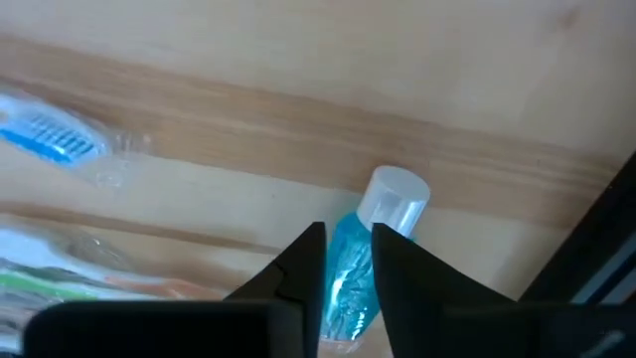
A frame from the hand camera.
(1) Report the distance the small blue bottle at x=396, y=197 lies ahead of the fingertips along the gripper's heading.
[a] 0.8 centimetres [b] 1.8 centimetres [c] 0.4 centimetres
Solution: [b] 1.8 centimetres
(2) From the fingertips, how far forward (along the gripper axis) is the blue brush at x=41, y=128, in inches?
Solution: 0.5 inches.
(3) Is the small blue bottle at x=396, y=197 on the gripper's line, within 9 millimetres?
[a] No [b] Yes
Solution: [a] No
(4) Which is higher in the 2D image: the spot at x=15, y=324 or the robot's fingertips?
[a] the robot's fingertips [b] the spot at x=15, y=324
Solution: [a] the robot's fingertips
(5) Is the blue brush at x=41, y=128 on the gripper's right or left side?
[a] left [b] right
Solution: [a] left
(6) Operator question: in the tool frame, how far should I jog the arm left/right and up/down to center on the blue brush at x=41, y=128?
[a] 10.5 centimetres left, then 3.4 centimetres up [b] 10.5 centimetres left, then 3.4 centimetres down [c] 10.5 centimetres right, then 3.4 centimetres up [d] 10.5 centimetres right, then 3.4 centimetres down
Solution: [a] 10.5 centimetres left, then 3.4 centimetres up
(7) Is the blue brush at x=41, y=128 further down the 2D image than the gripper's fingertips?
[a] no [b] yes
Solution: [a] no
